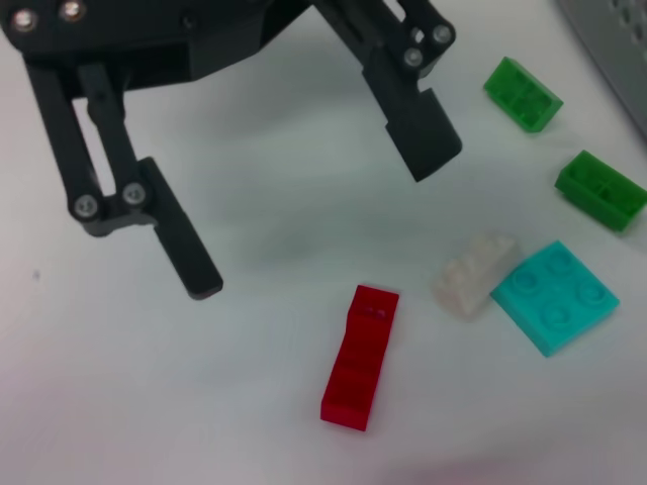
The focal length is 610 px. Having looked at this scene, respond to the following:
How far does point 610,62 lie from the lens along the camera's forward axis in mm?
257

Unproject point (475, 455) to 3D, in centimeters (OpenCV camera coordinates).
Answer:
(4.6, 6.6, 19.6)

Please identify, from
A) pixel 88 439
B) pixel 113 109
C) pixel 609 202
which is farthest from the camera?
pixel 609 202

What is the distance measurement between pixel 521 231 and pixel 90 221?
16.0cm

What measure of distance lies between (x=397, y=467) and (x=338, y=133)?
0.465ft

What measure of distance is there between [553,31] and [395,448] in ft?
0.696

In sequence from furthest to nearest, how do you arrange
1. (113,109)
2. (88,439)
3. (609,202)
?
1. (609,202)
2. (88,439)
3. (113,109)

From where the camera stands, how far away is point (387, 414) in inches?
7.99

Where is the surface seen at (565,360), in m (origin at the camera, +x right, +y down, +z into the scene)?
(0.081, 0.039, 0.212)

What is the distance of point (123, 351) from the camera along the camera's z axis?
0.217 m

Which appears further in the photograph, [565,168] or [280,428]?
[565,168]

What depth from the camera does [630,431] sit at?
199 mm

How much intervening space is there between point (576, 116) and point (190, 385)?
19.5 centimetres

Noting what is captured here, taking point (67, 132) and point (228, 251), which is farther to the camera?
point (228, 251)

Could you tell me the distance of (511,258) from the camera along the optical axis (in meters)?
0.228

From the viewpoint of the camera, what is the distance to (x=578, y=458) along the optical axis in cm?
19.5

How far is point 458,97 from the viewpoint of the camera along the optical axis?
27.7cm

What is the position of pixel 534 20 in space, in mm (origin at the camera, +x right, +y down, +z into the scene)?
(99, -110, 301)

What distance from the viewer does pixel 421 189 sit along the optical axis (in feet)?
0.825

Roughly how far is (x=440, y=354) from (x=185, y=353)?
0.089 metres

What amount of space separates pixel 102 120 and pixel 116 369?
0.322 ft

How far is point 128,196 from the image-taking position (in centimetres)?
15.1
